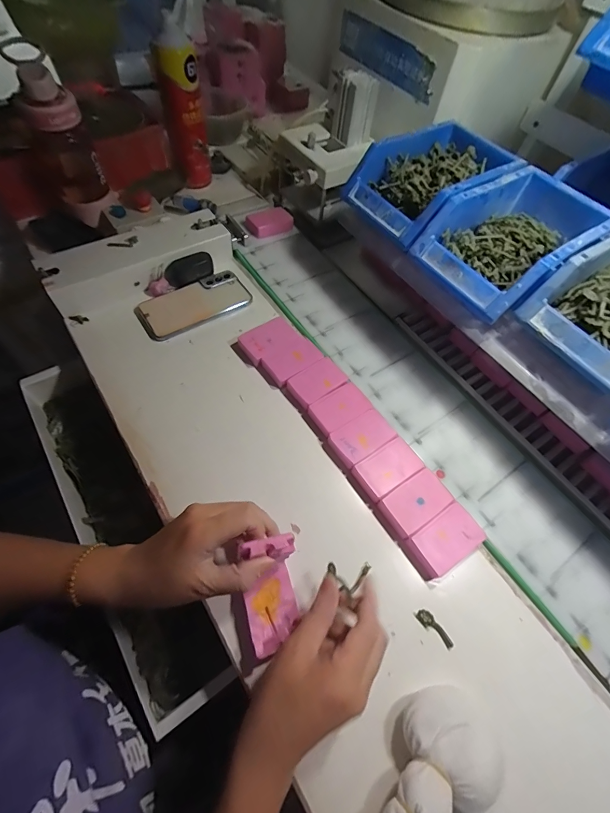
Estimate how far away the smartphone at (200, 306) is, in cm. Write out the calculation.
Edge pixels: (141, 325), (242, 284)
Physical span across the view ≈ 15.4 cm
Apparent span = √((242 - 141)² + (325 - 284)²) = 109 px
Focal length ≈ 360 px
Distance = focal length · physical span / apparent span = 360 · 15.4 / 109 = 50.9 cm
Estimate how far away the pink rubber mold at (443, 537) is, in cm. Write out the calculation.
Edge pixels: (413, 565), (474, 519)
Physical span across the view ≈ 7.8 cm
Apparent span = √((474 - 413)² + (565 - 519)²) = 76 px
Distance = focal length · physical span / apparent span = 360 · 7.8 / 76 = 36.9 cm
